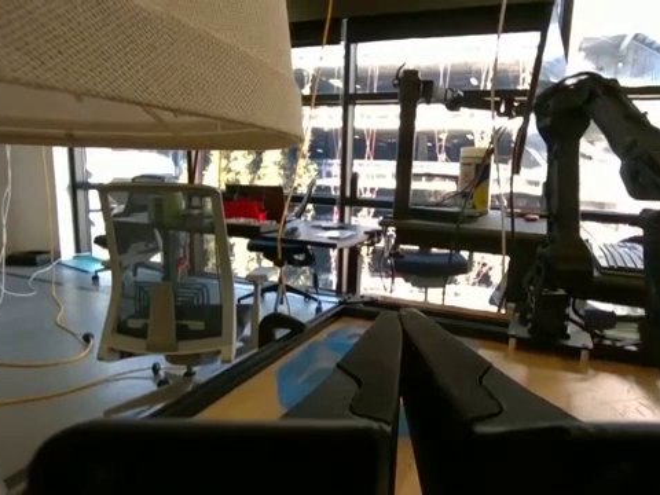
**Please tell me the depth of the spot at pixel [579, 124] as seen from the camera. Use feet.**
2.2 feet or so.

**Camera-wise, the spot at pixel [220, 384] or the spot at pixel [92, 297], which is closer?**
The spot at pixel [220, 384] is closer.

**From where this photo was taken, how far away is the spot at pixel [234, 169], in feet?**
Roughly 12.4 feet.

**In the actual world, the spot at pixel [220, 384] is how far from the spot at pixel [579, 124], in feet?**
Looks like 2.1 feet.

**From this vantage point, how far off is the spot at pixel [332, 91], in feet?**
11.6 feet, roughly.

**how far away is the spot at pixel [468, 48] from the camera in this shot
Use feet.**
The depth is 10.5 feet.

